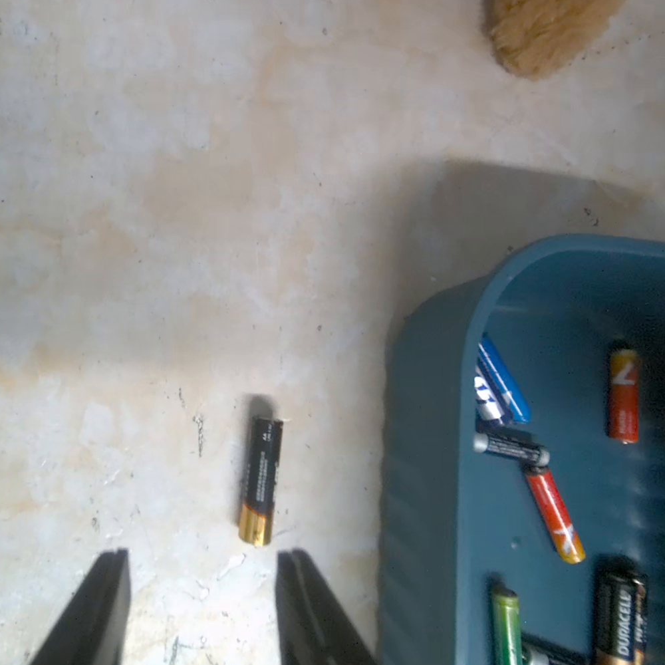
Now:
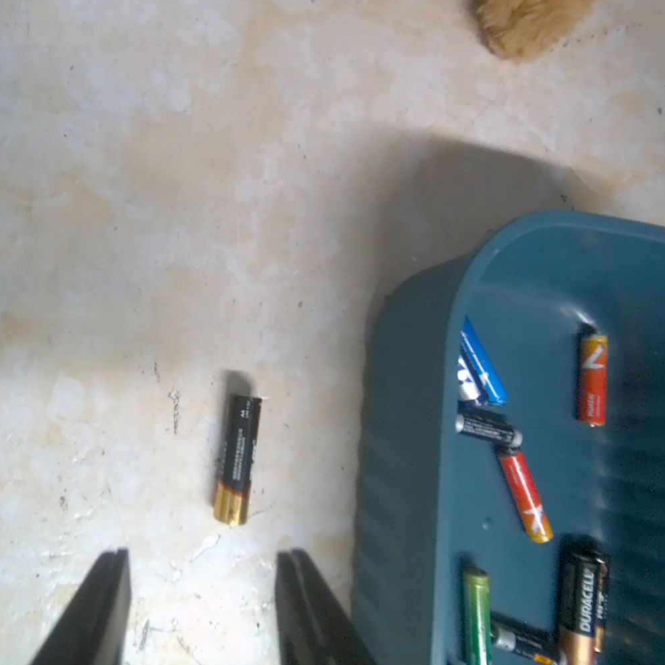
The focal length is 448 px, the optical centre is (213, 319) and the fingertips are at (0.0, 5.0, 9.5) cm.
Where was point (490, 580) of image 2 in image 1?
[520, 601]
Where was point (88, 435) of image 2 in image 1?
[117, 458]
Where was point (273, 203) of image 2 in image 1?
[290, 230]
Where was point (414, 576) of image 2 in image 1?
[437, 595]
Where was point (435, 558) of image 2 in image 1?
[456, 578]
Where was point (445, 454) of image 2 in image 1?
[463, 475]
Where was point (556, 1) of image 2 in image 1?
[570, 20]
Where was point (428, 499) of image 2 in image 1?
[449, 522]
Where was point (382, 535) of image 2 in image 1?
[406, 555]
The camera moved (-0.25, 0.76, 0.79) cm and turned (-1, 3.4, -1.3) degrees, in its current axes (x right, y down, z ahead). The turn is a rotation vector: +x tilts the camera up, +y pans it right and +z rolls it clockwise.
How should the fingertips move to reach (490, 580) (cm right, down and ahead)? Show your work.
In image 1: (520, 601)
Lens distortion: small, but non-square pixels can throw off triangulation
Depth by eye ≈ 21.4 cm
Right of the camera ≈ 13.3 cm
Down from the camera ≈ 11.7 cm
From the fingertips = (right, down, depth) - fingertips = (13.3, 11.7, 21.4) - (0.0, 5.0, 9.5) = (13.3, 6.7, 11.9) cm
If I closed now, would that point be between the fingertips? no
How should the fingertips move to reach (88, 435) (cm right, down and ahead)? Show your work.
In image 1: (117, 458)
Lens distortion: small, but non-square pixels can throw off triangulation
Depth by eye ≈ 18.0 cm
Right of the camera ≈ -5.0 cm
Down from the camera ≈ 4.4 cm
From the fingertips = (right, down, depth) - fingertips = (-5.0, 4.4, 18.0) - (0.0, 5.0, 9.5) = (-5.0, -0.6, 8.5) cm
If I closed now, would that point be between the fingertips? no
